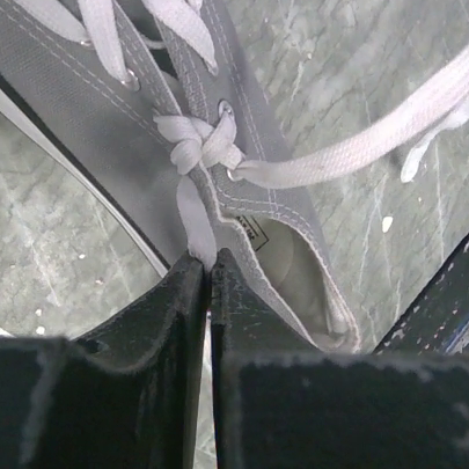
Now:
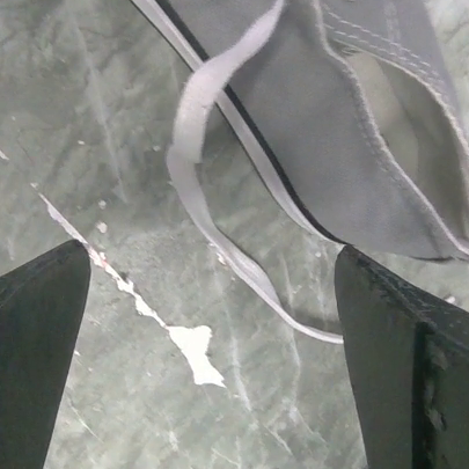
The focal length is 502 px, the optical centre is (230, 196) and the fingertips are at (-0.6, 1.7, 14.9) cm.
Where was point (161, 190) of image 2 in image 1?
[90, 289]
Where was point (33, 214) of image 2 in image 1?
out of view
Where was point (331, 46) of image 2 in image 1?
[225, 217]
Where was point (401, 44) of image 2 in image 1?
[277, 203]
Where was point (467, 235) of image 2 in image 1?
[329, 330]
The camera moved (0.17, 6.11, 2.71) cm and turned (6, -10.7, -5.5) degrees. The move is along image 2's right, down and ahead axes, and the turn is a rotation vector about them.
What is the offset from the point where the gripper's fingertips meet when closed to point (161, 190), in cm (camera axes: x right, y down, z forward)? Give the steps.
Match in image 1: (90, 289)
Lens distortion: small
With the camera's turn undone = (90, 289) rotated by (-6, 10.7, 5.5) degrees = (174, 331)
Parallax in y = 331 - 190 = 141 px
Pixels from centre = 331 - 196 = 135 px
Depth = (focal length * move down - pixels from centre * move ahead) / parallax = (502 * 6.11 - 135 * 2.71) / 141 = (3067.22 - 365.85) / 141 = 2701.37 / 141 = 19.2 cm
Right of the camera = (x - centre x) * depth / focal length = (161 - 230) * 19.2 / 502 = -2.6 cm
Down from the camera = (y - centre y) * depth / focal length = (190 - 196) * 19.2 / 502 = -0.2 cm
Offset = (right, down, depth) - fingertips = (-2.6, -0.2, 19.2) - (-0.6, 1.7, 14.9) = (-2.0, -1.9, 4.3) cm
Between the fingers? no
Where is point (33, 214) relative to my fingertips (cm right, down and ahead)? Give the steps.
Match in image 1: out of view, so can't triangulate
Depth by eye ≈ 17.8 cm
Right of the camera = (x - centre x) * depth / focal length = (33 - 230) * 17.8 / 502 = -7.0 cm
Down from the camera = (y - centre y) * depth / focal length = (214 - 196) * 17.8 / 502 = 0.6 cm
Offset = (right, down, depth) - fingertips = (-7.0, 0.6, 17.8) - (-0.6, 1.7, 14.9) = (-6.4, -1.1, 2.9) cm
Between the fingers? no
